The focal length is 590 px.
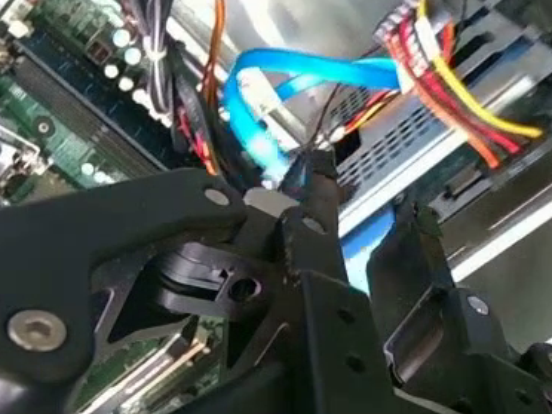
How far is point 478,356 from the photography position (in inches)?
3.72

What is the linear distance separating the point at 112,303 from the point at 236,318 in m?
0.026

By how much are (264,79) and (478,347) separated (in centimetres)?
19.7

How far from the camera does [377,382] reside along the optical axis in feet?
0.254

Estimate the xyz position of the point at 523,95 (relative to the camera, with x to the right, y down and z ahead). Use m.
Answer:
(0.077, -0.035, 0.180)

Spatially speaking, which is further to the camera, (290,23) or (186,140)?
(290,23)

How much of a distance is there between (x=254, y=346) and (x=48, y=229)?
4.0cm

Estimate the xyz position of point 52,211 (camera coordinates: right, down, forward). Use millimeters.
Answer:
(-32, 1, 87)

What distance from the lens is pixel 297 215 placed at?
0.119 metres

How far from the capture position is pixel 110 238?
3.43 inches

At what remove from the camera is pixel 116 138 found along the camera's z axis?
31.3 cm

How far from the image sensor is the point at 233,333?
108 millimetres

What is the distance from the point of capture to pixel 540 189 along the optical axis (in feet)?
0.619

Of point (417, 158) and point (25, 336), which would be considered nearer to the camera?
point (25, 336)

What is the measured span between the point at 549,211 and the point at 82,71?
23.1 cm

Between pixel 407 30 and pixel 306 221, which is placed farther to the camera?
pixel 407 30

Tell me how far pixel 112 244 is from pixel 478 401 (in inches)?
2.38

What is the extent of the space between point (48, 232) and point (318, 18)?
0.857ft

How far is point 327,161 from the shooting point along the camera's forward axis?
151 mm

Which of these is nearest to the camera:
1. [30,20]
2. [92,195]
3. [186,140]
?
[92,195]

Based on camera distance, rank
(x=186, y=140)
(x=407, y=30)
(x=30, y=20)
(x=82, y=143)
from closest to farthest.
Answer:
1. (x=407, y=30)
2. (x=186, y=140)
3. (x=30, y=20)
4. (x=82, y=143)

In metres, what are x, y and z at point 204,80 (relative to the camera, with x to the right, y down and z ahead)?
(-0.033, -0.059, 0.285)

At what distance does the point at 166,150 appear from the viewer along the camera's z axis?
0.319 metres
